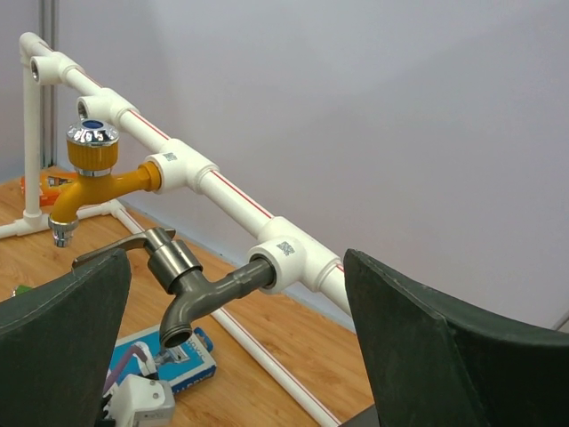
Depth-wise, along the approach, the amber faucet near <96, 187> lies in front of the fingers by 13 centimetres.
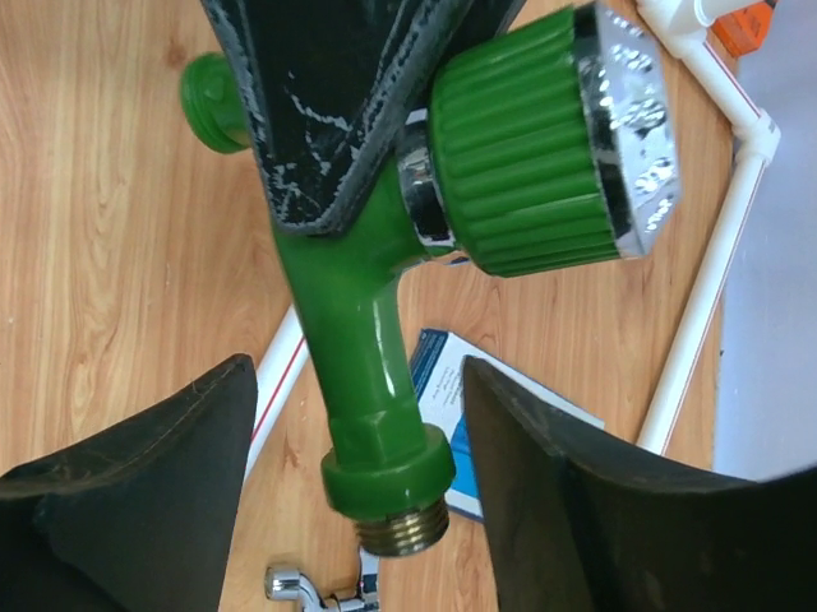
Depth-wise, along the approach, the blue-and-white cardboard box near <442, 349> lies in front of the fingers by 14 centimetres.
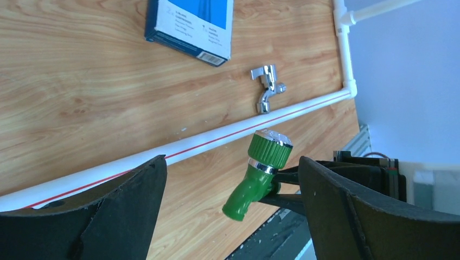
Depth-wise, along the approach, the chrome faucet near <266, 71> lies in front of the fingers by 25 centimetres.
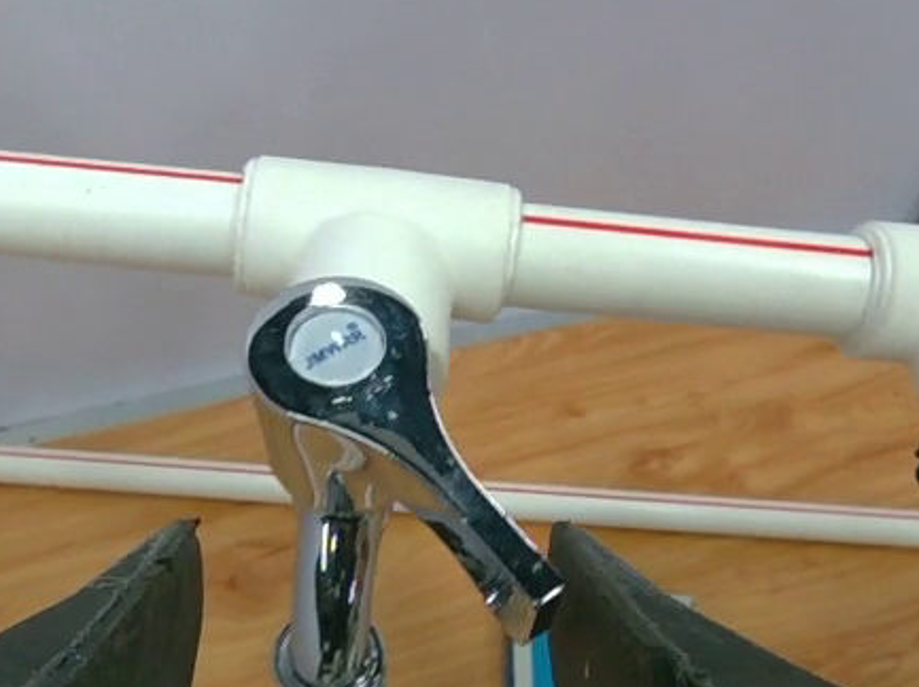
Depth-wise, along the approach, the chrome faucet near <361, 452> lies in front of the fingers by 1 centimetre.
